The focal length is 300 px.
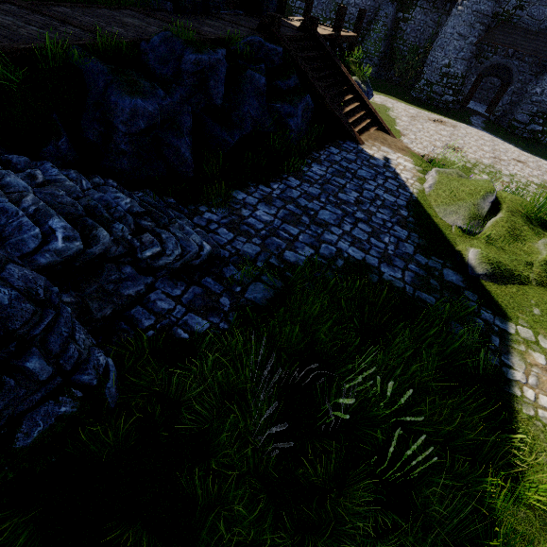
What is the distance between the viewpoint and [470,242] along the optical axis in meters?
6.76

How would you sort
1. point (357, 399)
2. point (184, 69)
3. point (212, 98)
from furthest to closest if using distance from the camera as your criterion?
point (212, 98) > point (184, 69) > point (357, 399)

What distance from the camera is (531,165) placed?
18324 millimetres

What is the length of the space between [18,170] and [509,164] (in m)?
22.8

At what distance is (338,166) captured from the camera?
27.5ft

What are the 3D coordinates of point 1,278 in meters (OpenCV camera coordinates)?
(-1.95, 0.03, 2.21)

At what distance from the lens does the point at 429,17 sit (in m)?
26.6

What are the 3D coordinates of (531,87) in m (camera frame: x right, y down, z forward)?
(20.87, -15.07, 23.56)

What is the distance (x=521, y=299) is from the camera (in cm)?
565

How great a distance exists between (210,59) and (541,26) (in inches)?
1190

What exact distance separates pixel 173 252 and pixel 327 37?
1359 cm

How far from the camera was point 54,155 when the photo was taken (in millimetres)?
4616

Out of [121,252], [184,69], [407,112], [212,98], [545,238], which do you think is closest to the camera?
[121,252]

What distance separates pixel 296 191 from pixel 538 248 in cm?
567

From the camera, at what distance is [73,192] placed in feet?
12.7

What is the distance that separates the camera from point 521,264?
6.27 metres

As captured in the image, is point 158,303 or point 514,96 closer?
point 158,303

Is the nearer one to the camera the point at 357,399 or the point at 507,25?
the point at 357,399

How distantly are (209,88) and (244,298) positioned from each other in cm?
461

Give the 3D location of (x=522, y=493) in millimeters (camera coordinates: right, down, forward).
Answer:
(2765, 2433, 3367)

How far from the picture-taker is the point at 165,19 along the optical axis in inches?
311

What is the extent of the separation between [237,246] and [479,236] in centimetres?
577
